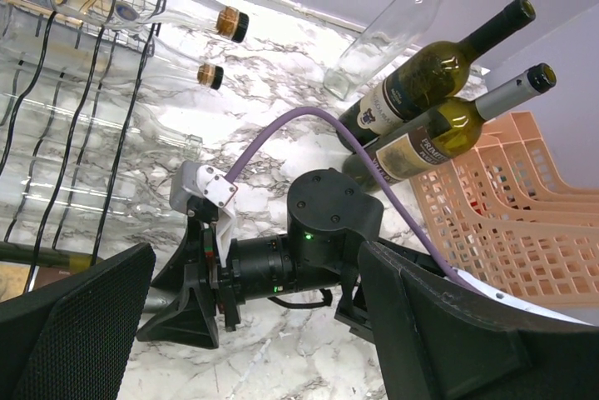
Operator: Which of the two gets the larger horizontal pixel coordinate, the labelled bottle at pixel (21, 20) or the wine bottle at pixel (429, 78)?
Robot: the wine bottle
Operator: Suppose a robot drags the wine bottle at pixel (429, 78) a little to the right. Relative to the image, is that away from the centre or toward the centre?
Robot: away from the centre
Operator: Dragging the labelled bottle at pixel (21, 20) to the right in the image: toward the centre or away from the centre?
Robot: toward the centre
